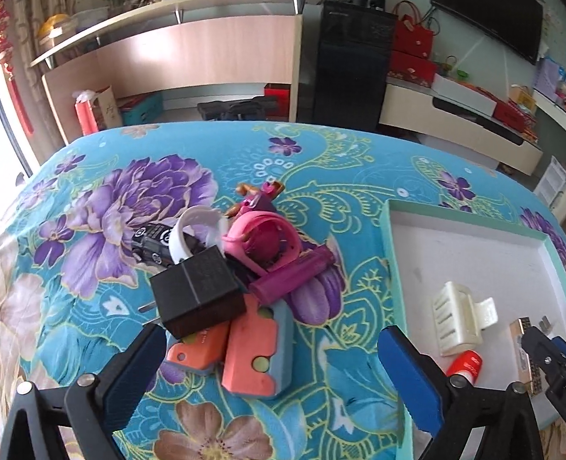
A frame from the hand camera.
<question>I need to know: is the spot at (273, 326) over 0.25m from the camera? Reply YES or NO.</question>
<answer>NO.</answer>
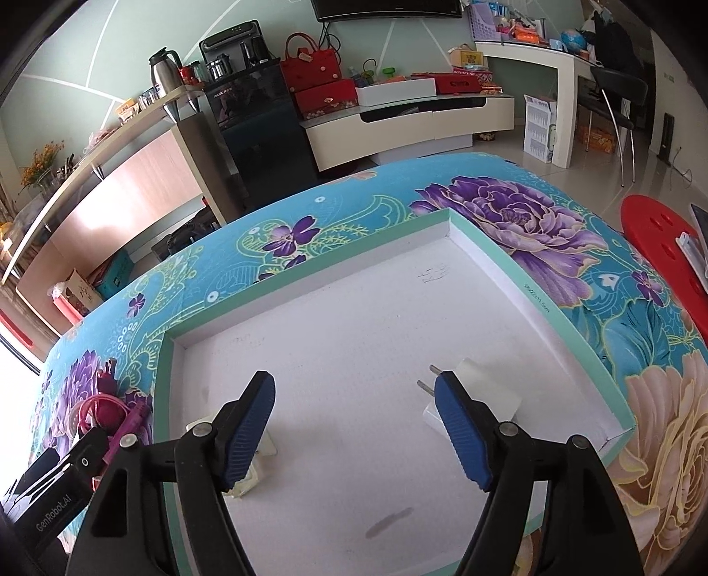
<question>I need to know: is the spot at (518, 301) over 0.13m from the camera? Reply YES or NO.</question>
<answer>YES.</answer>
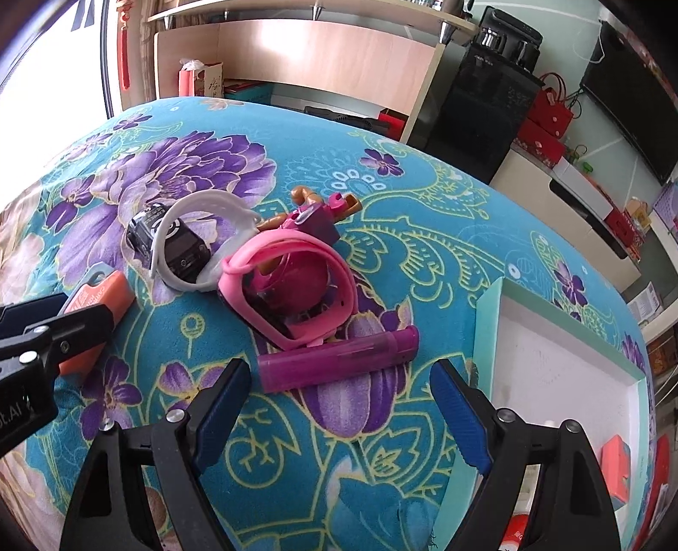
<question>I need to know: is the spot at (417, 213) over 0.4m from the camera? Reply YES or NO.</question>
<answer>NO.</answer>
